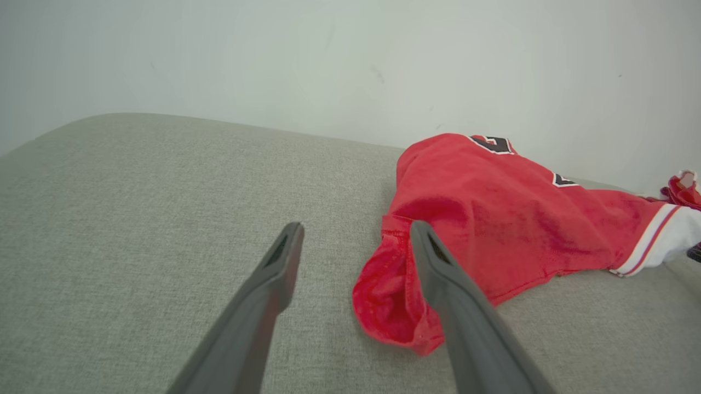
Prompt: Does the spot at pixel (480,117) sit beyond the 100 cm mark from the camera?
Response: No.

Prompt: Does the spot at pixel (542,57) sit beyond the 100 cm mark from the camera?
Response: No.

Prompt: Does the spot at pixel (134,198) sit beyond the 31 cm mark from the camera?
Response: No.

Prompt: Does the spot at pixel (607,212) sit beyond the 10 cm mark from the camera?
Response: Yes.

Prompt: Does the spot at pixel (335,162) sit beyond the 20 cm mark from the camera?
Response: Yes.

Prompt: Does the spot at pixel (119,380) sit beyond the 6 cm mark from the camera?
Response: Yes.

